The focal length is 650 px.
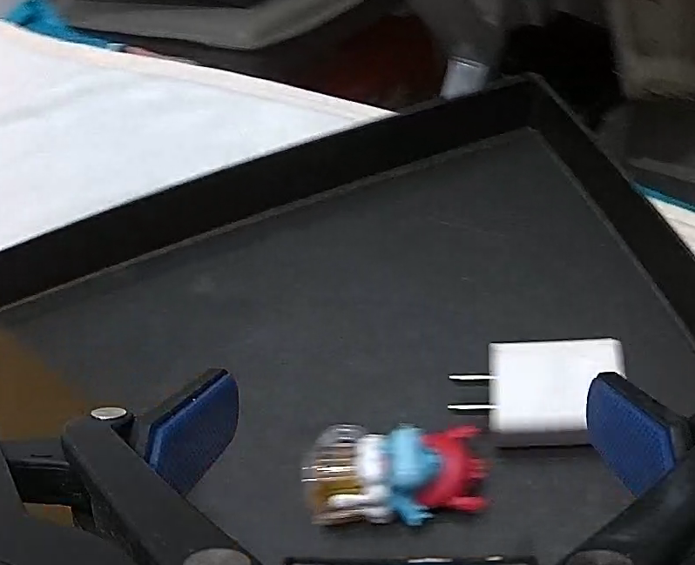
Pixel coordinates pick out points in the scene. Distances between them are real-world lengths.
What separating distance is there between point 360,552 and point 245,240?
0.16 m

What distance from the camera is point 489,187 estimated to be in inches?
11.83

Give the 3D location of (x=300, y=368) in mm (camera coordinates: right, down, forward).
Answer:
(-19, 34, 258)

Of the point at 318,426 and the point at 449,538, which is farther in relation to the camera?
the point at 318,426

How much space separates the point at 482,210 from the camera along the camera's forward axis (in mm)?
293

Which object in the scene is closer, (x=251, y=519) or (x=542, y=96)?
(x=251, y=519)

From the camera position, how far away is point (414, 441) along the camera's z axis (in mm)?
207

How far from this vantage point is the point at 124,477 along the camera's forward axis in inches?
3.00

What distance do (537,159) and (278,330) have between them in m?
0.15

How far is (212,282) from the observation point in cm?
29.4

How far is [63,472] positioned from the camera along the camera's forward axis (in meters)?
0.08

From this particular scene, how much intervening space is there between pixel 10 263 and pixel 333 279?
0.530ft

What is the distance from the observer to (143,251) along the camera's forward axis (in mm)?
309

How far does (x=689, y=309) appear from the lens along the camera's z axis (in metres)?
0.23

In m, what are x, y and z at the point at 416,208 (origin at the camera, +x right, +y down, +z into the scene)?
(0.032, -0.034, 0.299)

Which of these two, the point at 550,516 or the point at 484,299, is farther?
the point at 484,299

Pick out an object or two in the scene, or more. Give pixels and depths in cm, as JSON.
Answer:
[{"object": "white charger", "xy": [554, 389], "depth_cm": 21.1}, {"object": "black tray", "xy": [358, 276], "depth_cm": 28.2}]

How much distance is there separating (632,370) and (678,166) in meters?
0.68
